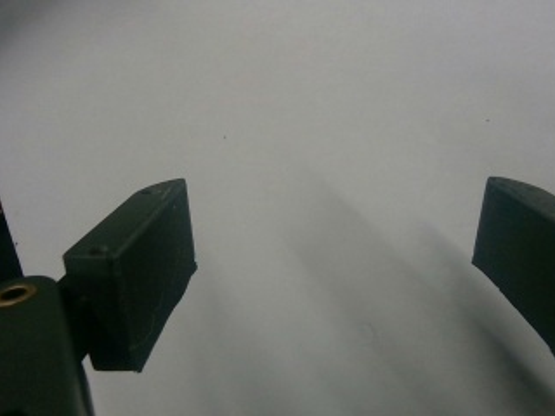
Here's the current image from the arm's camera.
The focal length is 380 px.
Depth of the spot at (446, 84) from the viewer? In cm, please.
14.6
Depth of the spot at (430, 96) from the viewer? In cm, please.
14.6
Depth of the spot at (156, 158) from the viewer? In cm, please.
18.9
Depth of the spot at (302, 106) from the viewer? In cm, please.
16.9
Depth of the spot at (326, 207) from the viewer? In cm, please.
14.1
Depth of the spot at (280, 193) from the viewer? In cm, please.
15.2
